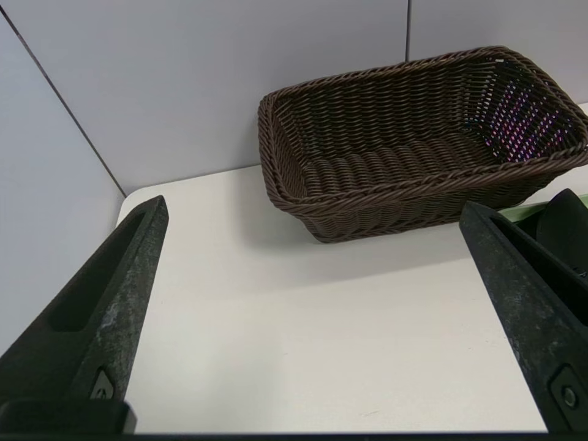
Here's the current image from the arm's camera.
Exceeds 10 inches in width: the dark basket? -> No
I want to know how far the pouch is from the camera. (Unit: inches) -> 13.8 inches
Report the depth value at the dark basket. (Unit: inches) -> 13.3 inches
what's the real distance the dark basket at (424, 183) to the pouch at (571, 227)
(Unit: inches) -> 5.6 inches
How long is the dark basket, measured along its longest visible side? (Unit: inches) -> 11.8 inches
